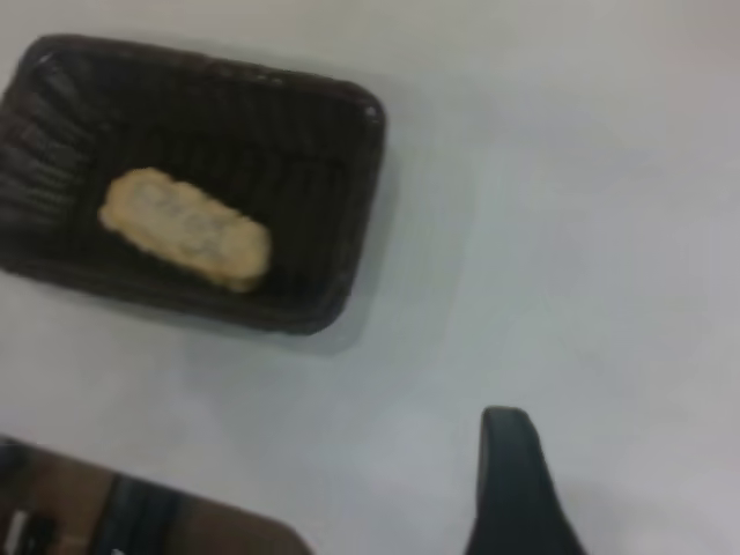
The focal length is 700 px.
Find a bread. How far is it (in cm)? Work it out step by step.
Position in the image: (186, 228)
Edge pixels: (108, 191), (269, 265)
Apparent size = √((269 - 108)² + (265 - 191)²) = 177 px
Real size ≈ 15.2 cm
Depth = focal length · real size / apparent size = 700 · 15.2 / 177 = 60.1 cm
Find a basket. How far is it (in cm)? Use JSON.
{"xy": [335, 174], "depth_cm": 60.9}
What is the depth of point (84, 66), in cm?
57.8
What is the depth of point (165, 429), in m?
0.58
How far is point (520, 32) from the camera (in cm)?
64.6
